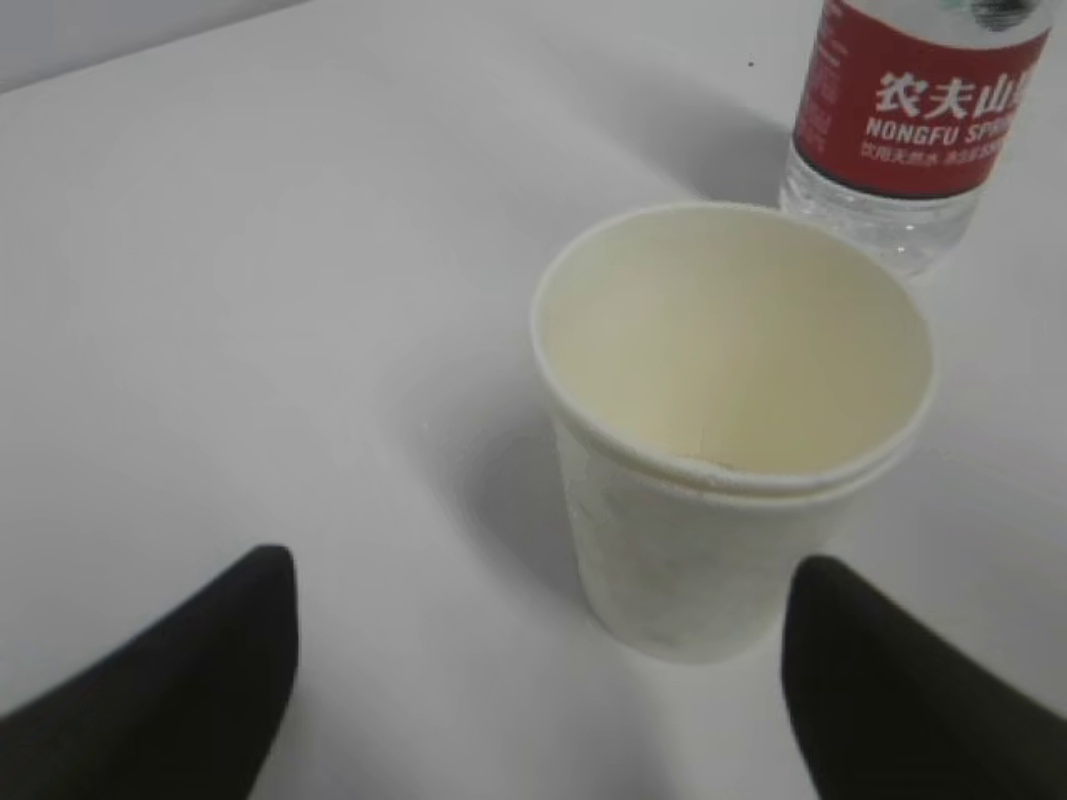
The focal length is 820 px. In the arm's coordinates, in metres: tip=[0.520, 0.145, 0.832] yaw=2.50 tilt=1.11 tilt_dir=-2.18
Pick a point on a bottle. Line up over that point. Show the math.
Bottle: pixel (917, 82)
Spot straight below the gripper: (563, 756)
Error right in the image ≈ 0.102 m
Error up in the image ≈ 0.157 m
Image right, in the arm's axes = (cos(yaw), sin(yaw)) = (cos(2.50), sin(2.50)) = (-0.801, 0.598)
Image up, in the arm's axes = (-sin(yaw), cos(yaw)) = (-0.598, -0.801)
Move = error right × image right + error up × image up = 0.102 × (-0.801, 0.598) + 0.157 × (-0.598, -0.801) = (-0.176, -0.065) m
Target = tip + move = (0.520, 0.145) + (-0.176, -0.065) = (0.344, 0.080) m
Length of the move = √((-0.176)² + (-0.065)²) = 0.188 m
Lined up to begin with (within 0.02 m)? 0.188 ≥ 0.02, so no
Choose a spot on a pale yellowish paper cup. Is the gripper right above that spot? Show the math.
Pale yellowish paper cup: pixel (736, 362)
Spot straight below the gripper: (563, 756)
Error right in the image ≈ 0.042 m
Error up in the image ≈ 0.074 m
Image right, in the arm's axes = (cos(yaw), sin(yaw)) = (cos(2.50), sin(2.50)) = (-0.801, 0.598)
Image up, in the arm's axes = (-sin(yaw), cos(yaw)) = (-0.598, -0.801)
Move = error right × image right + error up × image up = 0.042 × (-0.801, 0.598) + 0.074 × (-0.598, -0.801) = (-0.078, -0.034) m
Target = tip + move = (0.520, 0.145) + (-0.078, -0.034) = (0.442, 0.111) m
Length of the move = √((-0.078)² + (-0.034)²) = 0.085 m
Lined up (within 0.02 m)? 0.085 ≥ 0.02, so no
